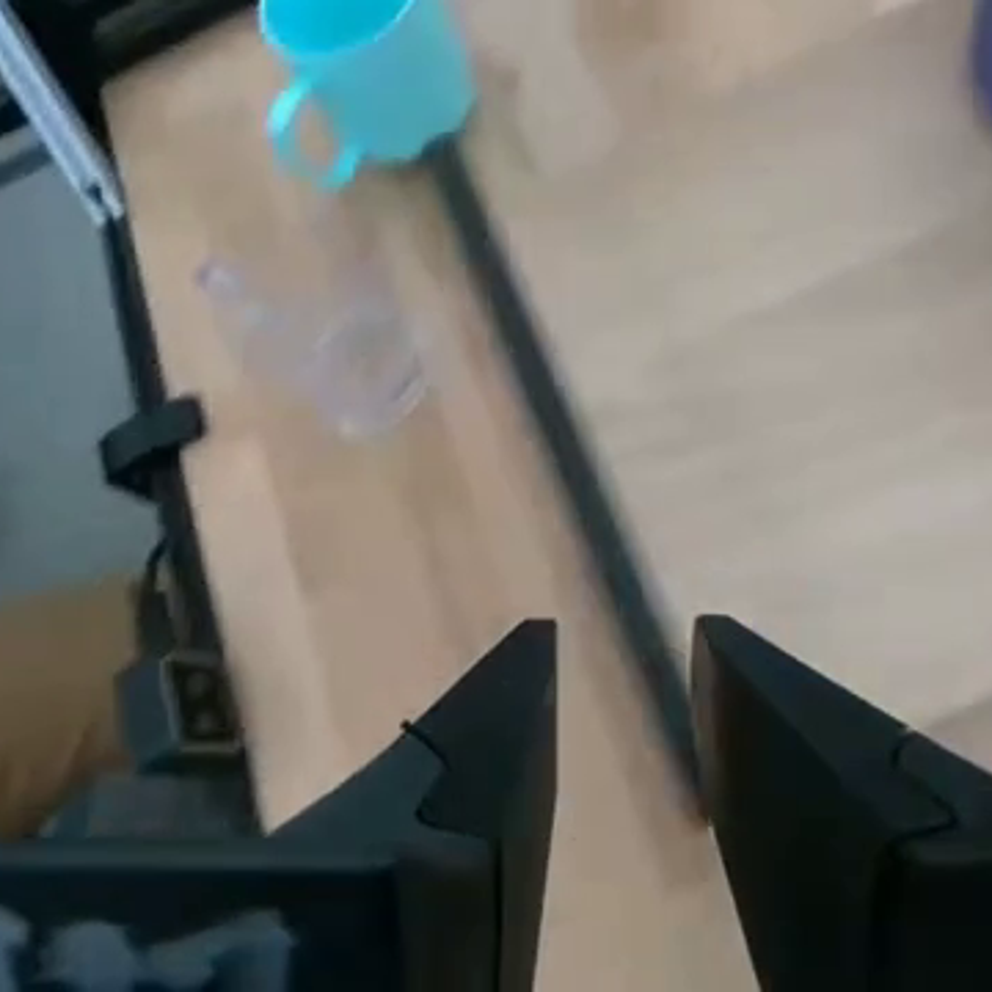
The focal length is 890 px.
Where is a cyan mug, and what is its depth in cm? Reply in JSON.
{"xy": [376, 59], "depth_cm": 40.9}
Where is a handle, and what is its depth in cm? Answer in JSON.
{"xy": [285, 136], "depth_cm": 42.6}
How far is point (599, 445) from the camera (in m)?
0.256
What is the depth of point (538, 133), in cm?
47.5
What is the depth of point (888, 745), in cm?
7.1
